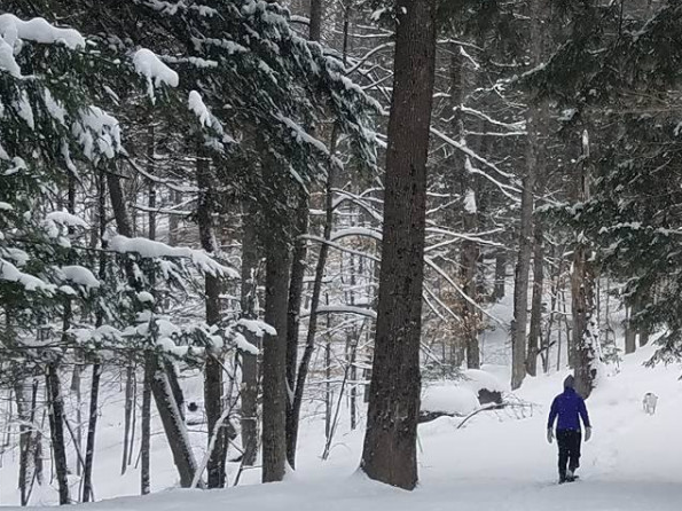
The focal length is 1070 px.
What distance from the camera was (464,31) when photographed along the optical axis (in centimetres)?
1293

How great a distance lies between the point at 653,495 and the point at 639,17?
609 cm

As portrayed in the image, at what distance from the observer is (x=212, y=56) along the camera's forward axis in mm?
10555

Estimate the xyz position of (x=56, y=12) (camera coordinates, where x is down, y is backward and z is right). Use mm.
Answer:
(-1872, -9235, -2070)

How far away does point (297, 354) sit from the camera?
74.9ft

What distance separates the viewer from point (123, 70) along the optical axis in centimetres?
731

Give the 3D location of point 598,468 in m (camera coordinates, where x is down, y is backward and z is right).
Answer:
(3.70, -18.01, 4.42)

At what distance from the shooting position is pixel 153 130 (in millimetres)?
13147

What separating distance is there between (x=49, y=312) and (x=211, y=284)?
9871 millimetres

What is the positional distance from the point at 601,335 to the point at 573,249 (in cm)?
1672

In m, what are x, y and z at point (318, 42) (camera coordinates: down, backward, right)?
(-2.29, -12.12, -0.17)

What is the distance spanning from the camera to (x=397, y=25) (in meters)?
12.1

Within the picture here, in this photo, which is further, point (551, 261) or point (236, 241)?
point (551, 261)

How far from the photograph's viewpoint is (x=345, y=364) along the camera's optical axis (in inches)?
1164

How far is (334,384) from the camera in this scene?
3646cm

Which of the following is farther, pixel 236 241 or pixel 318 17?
pixel 236 241

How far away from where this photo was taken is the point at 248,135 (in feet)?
37.2

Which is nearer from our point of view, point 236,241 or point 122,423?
point 236,241

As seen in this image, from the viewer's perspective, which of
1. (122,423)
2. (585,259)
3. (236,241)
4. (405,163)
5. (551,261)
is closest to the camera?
(405,163)

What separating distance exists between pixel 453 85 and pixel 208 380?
784 centimetres

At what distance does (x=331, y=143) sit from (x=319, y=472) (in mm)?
5960

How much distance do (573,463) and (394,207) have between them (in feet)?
17.7

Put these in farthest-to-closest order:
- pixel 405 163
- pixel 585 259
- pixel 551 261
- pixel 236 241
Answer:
pixel 551 261 → pixel 236 241 → pixel 585 259 → pixel 405 163
